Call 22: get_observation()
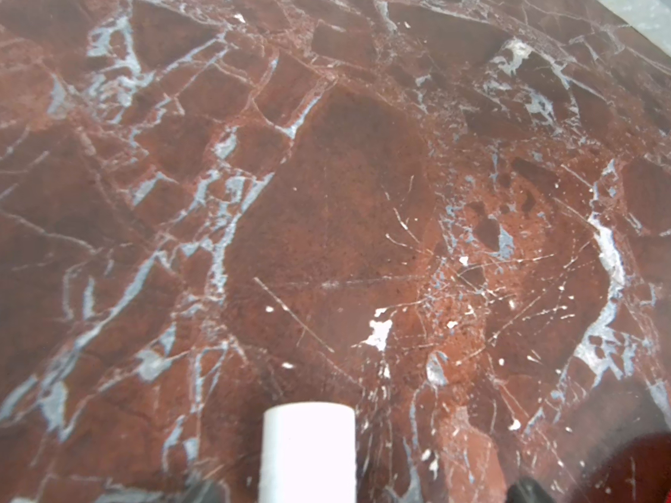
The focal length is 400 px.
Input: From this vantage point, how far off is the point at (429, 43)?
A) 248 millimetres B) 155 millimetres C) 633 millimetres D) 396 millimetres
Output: A)
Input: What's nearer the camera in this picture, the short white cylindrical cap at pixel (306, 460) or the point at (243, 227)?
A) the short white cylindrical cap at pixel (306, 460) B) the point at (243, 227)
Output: A)
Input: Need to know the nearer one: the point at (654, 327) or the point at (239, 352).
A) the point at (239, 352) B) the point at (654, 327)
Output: A)
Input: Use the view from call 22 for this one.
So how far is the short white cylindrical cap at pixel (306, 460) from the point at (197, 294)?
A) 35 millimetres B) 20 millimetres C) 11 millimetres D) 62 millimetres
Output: D)
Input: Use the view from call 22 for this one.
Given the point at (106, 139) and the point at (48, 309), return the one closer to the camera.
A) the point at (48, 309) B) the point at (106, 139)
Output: A)
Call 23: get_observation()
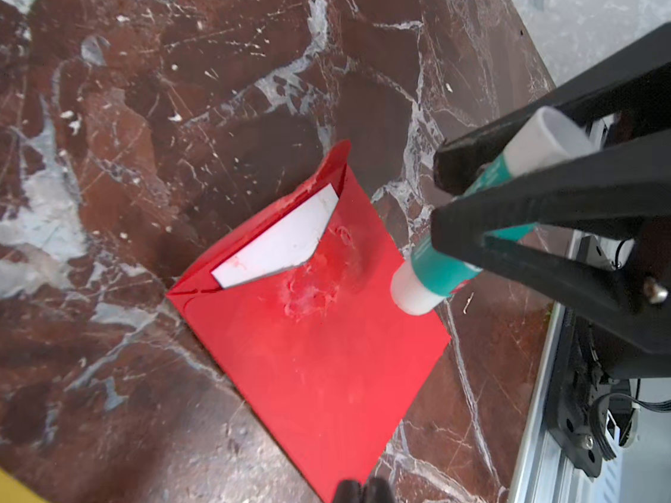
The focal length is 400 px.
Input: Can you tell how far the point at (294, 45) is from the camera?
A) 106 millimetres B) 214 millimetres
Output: B)
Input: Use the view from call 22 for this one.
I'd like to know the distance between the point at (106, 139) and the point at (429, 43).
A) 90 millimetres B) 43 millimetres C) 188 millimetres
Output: C)
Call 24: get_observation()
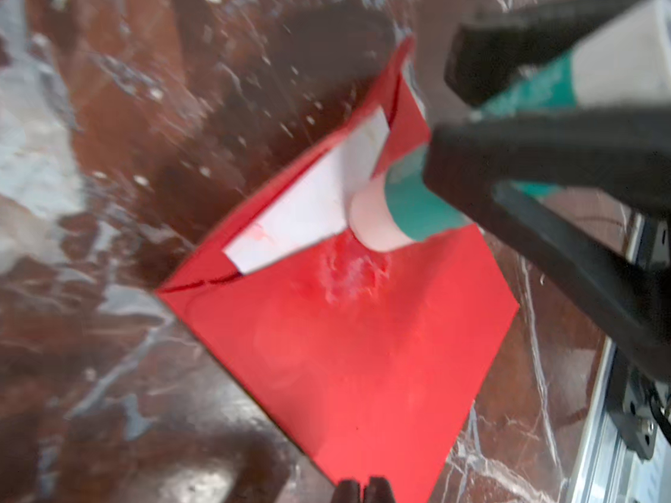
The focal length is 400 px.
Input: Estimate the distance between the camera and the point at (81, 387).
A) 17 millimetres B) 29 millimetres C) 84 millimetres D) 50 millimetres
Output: C)
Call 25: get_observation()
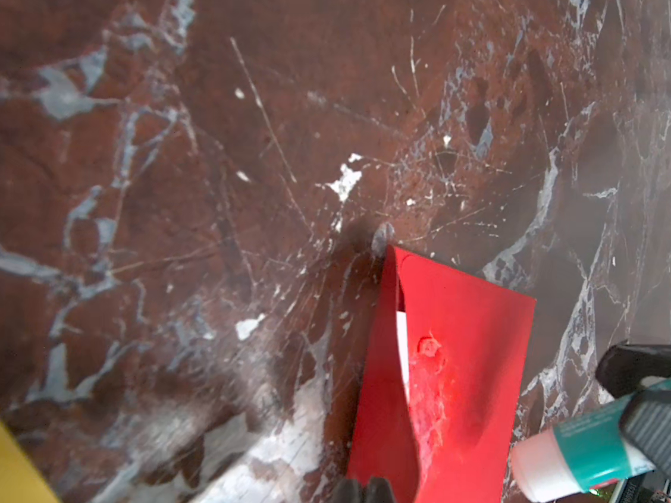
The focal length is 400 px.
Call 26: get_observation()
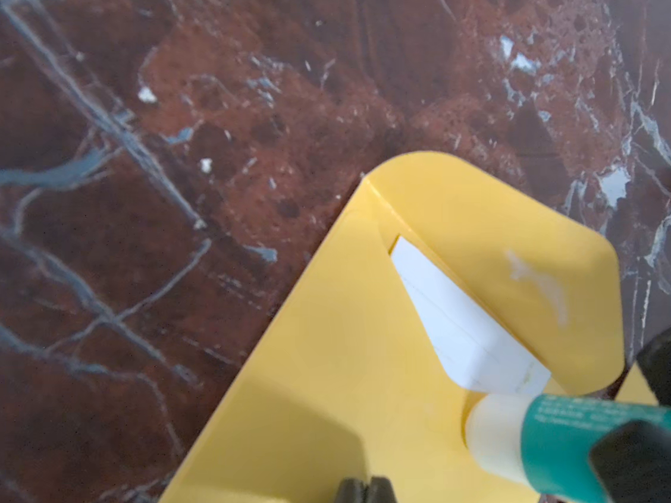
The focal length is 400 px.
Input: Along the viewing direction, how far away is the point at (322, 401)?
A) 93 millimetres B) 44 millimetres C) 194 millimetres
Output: A)
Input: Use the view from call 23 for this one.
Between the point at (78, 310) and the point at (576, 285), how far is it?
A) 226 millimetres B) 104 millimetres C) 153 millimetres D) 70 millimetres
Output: C)
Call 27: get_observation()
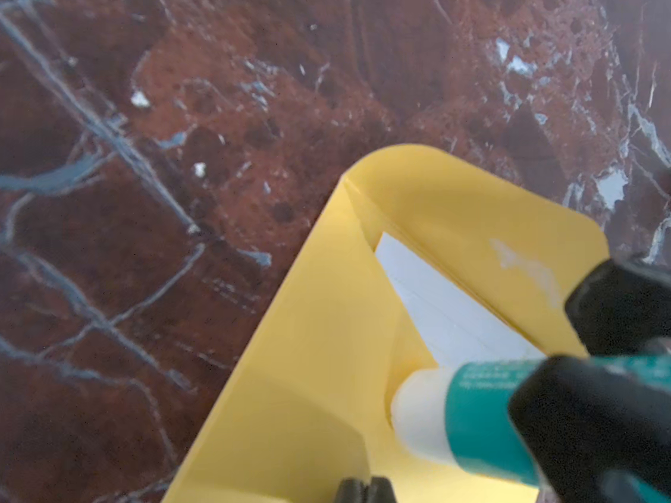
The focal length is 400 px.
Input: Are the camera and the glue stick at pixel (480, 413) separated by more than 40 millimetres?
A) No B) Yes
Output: B)
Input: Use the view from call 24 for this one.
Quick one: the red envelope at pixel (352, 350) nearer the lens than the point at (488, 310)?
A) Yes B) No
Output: A)
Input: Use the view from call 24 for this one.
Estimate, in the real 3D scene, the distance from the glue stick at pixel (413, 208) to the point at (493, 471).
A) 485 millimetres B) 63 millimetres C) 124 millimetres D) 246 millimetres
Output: C)
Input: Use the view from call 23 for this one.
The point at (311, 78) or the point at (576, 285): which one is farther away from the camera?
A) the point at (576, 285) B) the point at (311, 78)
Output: B)
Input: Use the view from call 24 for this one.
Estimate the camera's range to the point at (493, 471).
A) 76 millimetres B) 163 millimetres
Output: B)
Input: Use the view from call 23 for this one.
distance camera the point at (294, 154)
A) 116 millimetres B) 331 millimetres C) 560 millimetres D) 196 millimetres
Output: D)
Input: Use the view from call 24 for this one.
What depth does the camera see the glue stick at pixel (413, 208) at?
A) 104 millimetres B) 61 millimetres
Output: A)
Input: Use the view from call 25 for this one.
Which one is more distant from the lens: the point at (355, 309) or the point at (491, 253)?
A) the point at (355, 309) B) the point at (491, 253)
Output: B)
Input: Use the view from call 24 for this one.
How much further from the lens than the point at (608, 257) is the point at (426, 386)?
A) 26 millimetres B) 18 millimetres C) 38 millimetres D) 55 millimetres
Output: D)
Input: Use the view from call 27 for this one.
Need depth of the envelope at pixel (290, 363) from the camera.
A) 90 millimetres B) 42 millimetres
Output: A)
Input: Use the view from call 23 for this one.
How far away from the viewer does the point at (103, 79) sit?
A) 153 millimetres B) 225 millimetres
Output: A)
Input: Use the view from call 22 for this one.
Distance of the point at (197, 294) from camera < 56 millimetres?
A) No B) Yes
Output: A)
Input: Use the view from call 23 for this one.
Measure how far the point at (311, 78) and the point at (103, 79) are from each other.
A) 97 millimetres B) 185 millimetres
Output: A)
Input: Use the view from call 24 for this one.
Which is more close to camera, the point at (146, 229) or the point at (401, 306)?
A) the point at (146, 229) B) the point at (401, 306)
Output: A)
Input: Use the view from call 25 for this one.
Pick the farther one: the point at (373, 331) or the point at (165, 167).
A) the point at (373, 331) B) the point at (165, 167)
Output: A)
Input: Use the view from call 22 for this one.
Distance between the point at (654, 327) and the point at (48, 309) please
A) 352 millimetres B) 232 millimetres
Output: B)
